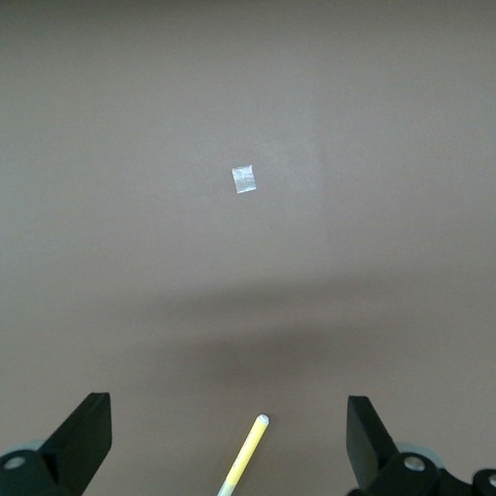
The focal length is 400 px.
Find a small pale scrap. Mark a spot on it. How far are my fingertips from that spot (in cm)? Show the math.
Where the fingertips would meet: pixel (230, 403), depth: about 16.4 cm
Small pale scrap: pixel (245, 180), depth: about 48.2 cm
Forward = object depth - fingertip depth = 48.2 - 16.4 = 31.8 cm
Right of the fingertips: about -0.2 cm
Down from the fingertips: about -14.9 cm
Total distance = sqrt(forward^2 + right^2 + down^2) = sqrt(31.8^2 + (-0.2)^2 + (-14.9)^2) = 35.1 cm
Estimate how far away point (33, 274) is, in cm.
49.9
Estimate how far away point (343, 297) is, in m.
0.49
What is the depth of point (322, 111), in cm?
47.2
